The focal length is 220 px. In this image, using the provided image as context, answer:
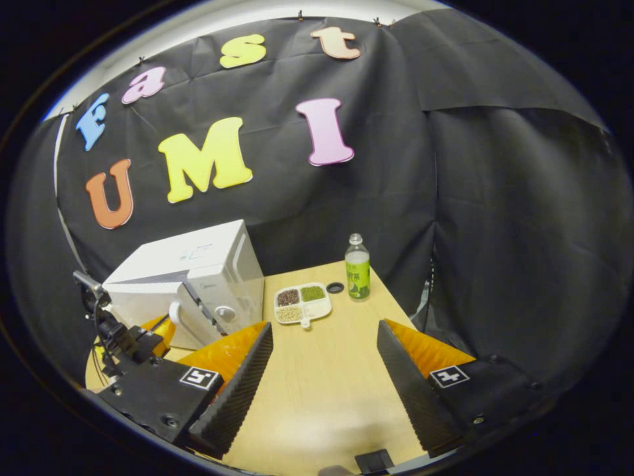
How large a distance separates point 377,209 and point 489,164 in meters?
0.50

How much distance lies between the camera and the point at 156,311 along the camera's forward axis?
13.65 inches

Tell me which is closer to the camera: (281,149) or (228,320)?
(228,320)

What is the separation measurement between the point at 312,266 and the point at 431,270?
0.66 metres

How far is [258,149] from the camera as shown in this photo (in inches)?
27.39

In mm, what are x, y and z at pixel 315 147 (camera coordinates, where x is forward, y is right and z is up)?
(722, -7, 383)

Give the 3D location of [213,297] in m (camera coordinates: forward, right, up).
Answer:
(0.387, -0.217, -0.141)

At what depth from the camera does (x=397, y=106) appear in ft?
2.17

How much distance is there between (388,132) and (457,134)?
28.6 cm

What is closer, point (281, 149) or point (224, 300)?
point (224, 300)

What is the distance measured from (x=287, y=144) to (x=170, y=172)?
0.46 meters

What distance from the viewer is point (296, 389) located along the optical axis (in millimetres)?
324

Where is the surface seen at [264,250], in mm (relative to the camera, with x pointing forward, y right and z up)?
(833, -213, -56)

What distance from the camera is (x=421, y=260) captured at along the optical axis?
0.97 meters

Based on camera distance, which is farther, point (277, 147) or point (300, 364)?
point (277, 147)

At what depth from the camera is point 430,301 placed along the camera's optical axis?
1.06m

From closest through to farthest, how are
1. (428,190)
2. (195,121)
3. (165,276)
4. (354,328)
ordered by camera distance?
(165,276) < (354,328) < (195,121) < (428,190)

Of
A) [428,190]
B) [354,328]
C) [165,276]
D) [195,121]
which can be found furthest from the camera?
[428,190]

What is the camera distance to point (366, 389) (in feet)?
0.99

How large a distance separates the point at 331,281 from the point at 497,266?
63.4 cm

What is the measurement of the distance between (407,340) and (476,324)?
3.175 ft

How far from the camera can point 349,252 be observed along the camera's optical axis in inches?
20.64

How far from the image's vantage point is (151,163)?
0.54 m
